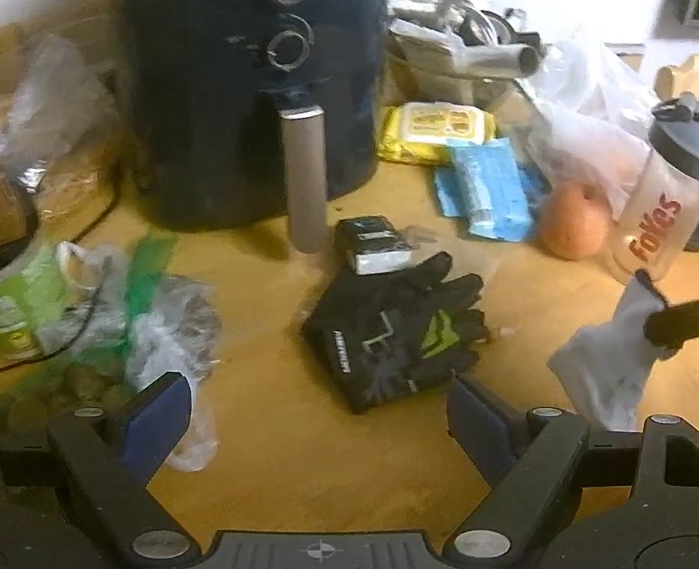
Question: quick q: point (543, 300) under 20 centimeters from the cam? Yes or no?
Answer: no

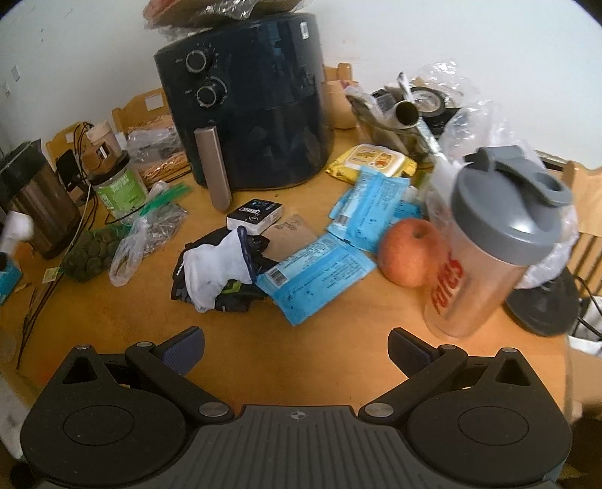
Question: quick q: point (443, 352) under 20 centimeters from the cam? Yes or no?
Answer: yes

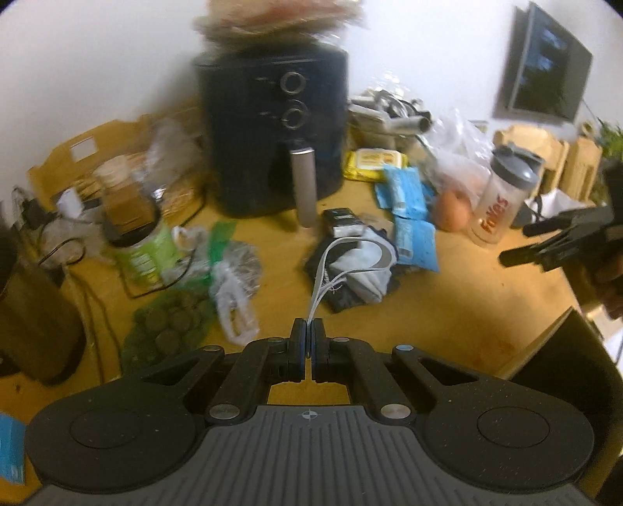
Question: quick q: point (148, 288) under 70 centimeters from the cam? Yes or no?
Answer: yes

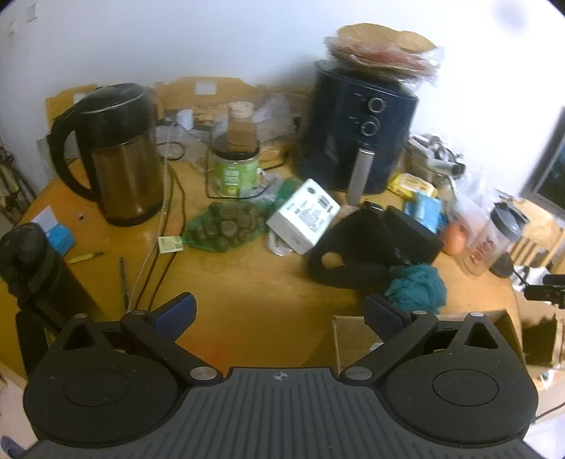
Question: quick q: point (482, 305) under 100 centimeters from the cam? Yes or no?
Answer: yes

